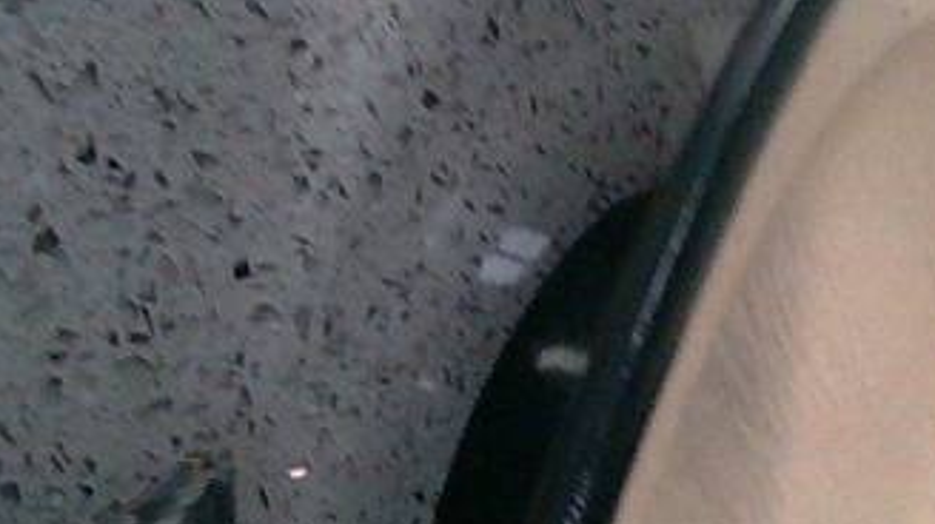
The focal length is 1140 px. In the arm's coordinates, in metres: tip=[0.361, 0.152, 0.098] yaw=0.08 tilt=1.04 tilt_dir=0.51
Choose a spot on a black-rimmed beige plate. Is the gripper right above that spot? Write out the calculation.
Black-rimmed beige plate: at (865, 294)
Spot straight below the gripper: (322, 420)
Error right in the image: about 0.099 m
Error up in the image: about 0.000 m
Image right, in the arm's axes = (cos(yaw), sin(yaw)) = (cos(0.08), sin(0.08)) = (0.997, 0.080)
Image up, in the arm's axes = (-sin(yaw), cos(yaw)) = (-0.080, 0.997)
Move = error right * image right + error up * image up = 0.099 * (0.997, 0.080) + 0.000 * (-0.080, 0.997) = (0.099, 0.008) m
New position = tip + move = (0.361, 0.152) + (0.099, 0.008) = (0.460, 0.160) m
Distance to move = sqrt(0.099^2 + 0.008^2) = 0.099 m
Lined up (within 0.02 m)? 0.099 >= 0.02, so no
